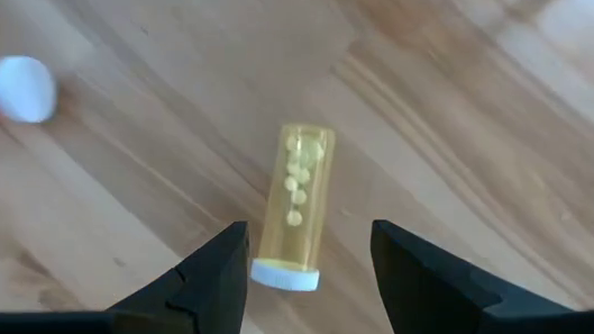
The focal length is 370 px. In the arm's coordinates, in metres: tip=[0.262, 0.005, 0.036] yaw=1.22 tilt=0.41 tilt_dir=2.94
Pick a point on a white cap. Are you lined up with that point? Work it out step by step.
White cap: pixel (23, 87)
Going straight down, the gripper lands at: (312, 220)
Error right in the image ≈ -0.116 m
Error up in the image ≈ 0.055 m
Image right, in the arm's axes = (cos(yaw), sin(yaw)) = (cos(1.22), sin(1.22)) = (0.344, 0.939)
Image up, in the arm's axes = (-sin(yaw), cos(yaw)) = (-0.939, 0.344)
Move = error right × image right + error up × image up = -0.116 × (0.344, 0.939) + 0.055 × (-0.939, 0.344) = (-0.092, -0.090) m
New position = tip + move = (0.262, 0.005) + (-0.092, -0.090) = (0.170, -0.085) m
Distance to move = √((-0.092)² + (-0.090)²) = 0.129 m
Lined up (within 0.02 m)? 0.129 ≥ 0.02, so no
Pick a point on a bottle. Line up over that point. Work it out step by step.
Bottle: pixel (285, 269)
Going straight down, the gripper lands at: (312, 220)
Error right in the image ≈ -0.011 m
Error up in the image ≈ -0.020 m
Image right, in the arm's axes = (cos(yaw), sin(yaw)) = (cos(1.22), sin(1.22)) = (0.344, 0.939)
Image up, in the arm's axes = (-sin(yaw), cos(yaw)) = (-0.939, 0.344)
Move = error right × image right + error up × image up = -0.011 × (0.344, 0.939) + (-0.020) × (-0.939, 0.344) = (0.015, -0.017) m
New position = tip + move = (0.262, 0.005) + (0.015, -0.017) = (0.277, -0.012) m
Distance to move = √(0.015² + (-0.017)²) = 0.023 m
Lined up already (within 0.02 m)? 0.023 ≥ 0.02, so no
